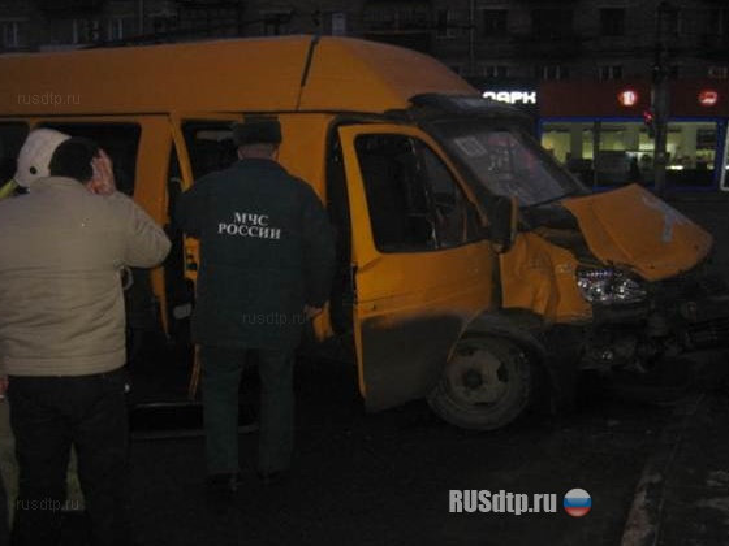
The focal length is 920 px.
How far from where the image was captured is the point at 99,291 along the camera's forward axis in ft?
10.8

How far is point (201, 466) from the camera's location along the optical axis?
513cm

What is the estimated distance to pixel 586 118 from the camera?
124 ft

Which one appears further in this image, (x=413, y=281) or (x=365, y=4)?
(x=365, y=4)

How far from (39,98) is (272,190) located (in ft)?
11.4

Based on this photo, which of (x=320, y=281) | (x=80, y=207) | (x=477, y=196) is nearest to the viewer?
(x=80, y=207)

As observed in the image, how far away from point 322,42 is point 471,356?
222cm

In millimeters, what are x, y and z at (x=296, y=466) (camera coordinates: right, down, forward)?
(-381, 1078, 5151)

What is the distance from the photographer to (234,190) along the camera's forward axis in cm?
438

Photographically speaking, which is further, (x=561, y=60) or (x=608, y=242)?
(x=561, y=60)

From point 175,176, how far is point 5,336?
3.30 meters

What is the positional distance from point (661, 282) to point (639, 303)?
24cm

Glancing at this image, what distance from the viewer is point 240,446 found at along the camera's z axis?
544 centimetres

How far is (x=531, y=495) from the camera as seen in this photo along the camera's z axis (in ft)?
15.3

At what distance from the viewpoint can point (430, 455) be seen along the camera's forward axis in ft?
17.3

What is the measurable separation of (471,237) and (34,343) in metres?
2.98

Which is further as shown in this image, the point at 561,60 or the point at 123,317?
the point at 561,60

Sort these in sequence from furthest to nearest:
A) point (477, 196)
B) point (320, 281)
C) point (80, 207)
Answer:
point (477, 196) → point (320, 281) → point (80, 207)

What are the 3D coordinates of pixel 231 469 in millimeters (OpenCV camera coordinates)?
(-656, 969, 4541)

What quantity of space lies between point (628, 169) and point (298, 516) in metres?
34.5

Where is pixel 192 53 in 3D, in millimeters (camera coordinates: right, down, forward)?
(-1199, -1525, 6422)

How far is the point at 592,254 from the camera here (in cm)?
560

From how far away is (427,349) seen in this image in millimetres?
5271
